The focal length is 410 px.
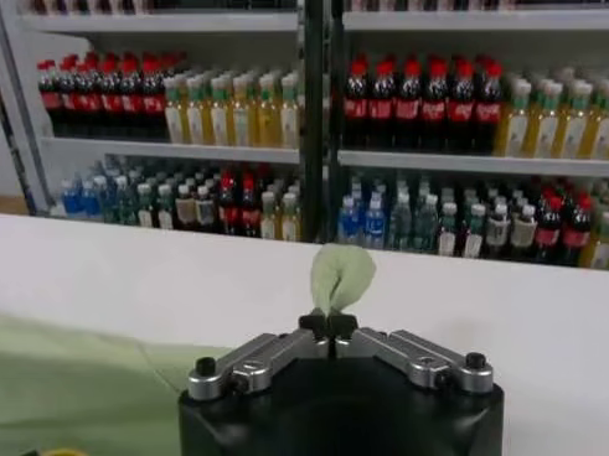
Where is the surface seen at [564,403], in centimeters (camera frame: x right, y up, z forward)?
(19.4, -13.0, 29.6)

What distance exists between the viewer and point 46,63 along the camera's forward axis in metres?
1.32

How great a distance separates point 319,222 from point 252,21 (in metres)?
0.58

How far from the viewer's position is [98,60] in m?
1.36

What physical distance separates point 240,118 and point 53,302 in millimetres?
902

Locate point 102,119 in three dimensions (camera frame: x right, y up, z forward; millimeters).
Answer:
(-643, 345, 1329)

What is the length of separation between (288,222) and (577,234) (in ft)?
2.73

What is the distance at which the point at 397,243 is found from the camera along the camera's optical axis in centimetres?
125.3

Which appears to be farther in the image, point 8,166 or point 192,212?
point 8,166

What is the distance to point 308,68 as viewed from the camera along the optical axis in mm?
1029

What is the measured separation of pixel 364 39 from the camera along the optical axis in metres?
1.32

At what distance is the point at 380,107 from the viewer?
113.4 centimetres

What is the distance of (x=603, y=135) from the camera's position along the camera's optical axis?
1029mm

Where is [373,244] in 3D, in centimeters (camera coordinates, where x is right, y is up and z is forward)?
(21.6, -5.2, 127.2)

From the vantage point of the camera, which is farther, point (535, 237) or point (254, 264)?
point (535, 237)

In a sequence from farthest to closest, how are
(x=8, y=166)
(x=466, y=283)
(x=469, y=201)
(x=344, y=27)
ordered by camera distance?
(x=8, y=166) → (x=469, y=201) → (x=344, y=27) → (x=466, y=283)

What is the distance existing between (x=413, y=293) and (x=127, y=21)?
1.16 metres

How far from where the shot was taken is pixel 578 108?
102.4 centimetres

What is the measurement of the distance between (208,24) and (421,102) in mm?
618

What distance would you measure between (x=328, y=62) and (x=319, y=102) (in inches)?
3.87

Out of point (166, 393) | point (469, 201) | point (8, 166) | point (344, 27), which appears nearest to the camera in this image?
point (166, 393)

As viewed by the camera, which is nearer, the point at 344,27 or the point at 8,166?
the point at 344,27

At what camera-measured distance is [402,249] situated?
49.36 inches
